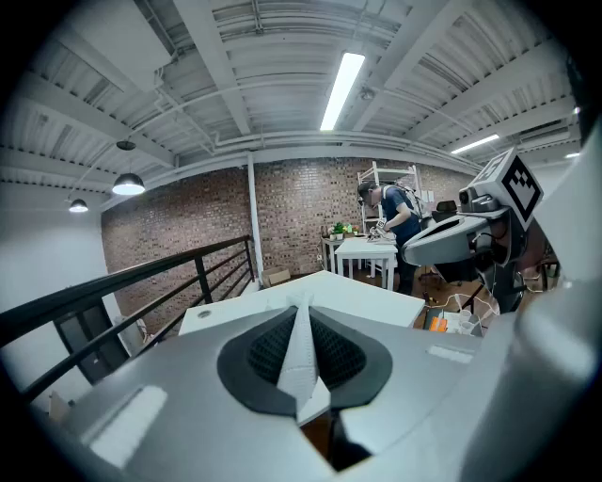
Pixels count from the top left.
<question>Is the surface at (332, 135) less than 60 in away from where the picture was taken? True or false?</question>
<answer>False.</answer>
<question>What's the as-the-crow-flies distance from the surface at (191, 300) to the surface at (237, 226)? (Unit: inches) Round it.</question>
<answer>Approximately 81 in.</answer>
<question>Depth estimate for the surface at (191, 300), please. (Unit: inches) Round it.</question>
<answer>Approximately 101 in.</answer>
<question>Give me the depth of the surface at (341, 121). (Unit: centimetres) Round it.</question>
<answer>Approximately 215 cm.</answer>
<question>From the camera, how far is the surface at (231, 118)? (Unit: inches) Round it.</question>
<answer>Approximately 69 in.</answer>
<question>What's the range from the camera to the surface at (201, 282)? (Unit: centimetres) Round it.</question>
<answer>Approximately 104 cm.</answer>
